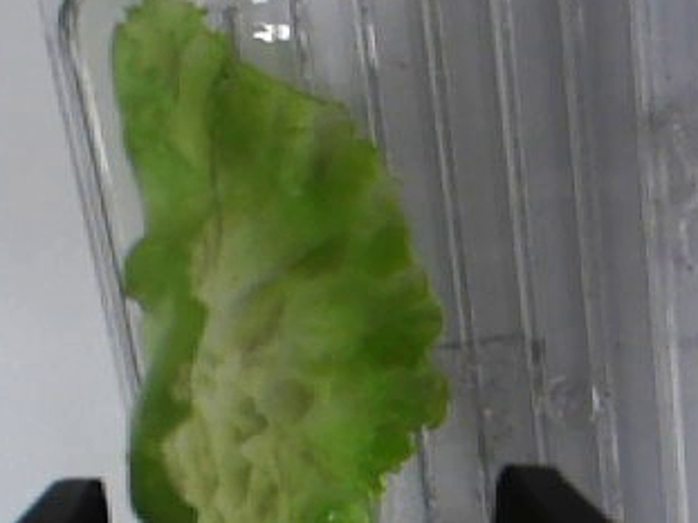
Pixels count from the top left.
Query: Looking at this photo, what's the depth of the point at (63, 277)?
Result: 0.194 metres
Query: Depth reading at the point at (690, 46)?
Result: 0.182 metres
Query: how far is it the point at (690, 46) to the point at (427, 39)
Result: 0.042 metres
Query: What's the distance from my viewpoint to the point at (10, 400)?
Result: 0.200 metres
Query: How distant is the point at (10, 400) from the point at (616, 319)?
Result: 0.109 metres
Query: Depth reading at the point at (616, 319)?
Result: 0.195 metres
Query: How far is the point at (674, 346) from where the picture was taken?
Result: 0.196 metres
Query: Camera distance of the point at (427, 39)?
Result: 0.182 metres
